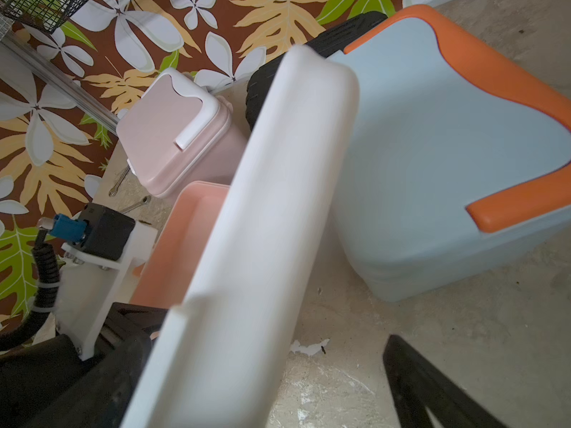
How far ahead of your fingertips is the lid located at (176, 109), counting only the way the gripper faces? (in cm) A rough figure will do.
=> About 32 cm, forward only.
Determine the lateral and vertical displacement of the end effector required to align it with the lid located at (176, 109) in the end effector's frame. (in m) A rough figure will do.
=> It's 0.13 m to the left and 0.06 m up.
